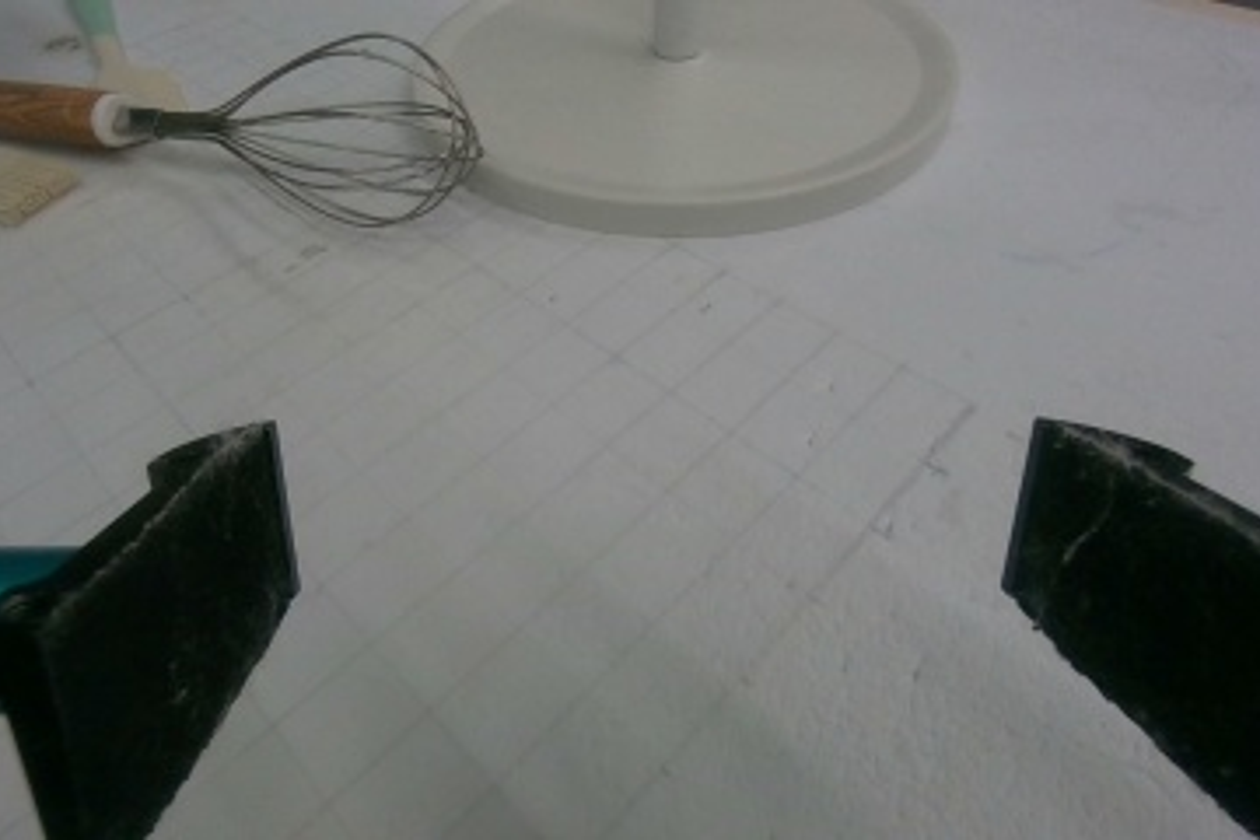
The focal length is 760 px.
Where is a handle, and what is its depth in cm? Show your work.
Location: (33, 113)
Edge pixels: (10, 139), (15, 83)
Apparent size = sqrt((15 - 10)**2 + (139 - 83)**2) = 56 px
Real size ~ 2.1 cm
Depth = focal length * real size / apparent size = 760 * 2.1 / 56 = 28.5 cm
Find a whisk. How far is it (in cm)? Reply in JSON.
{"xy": [369, 159], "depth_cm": 28.1}
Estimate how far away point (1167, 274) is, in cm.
21.5
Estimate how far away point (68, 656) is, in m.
0.056
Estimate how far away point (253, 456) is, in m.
0.083
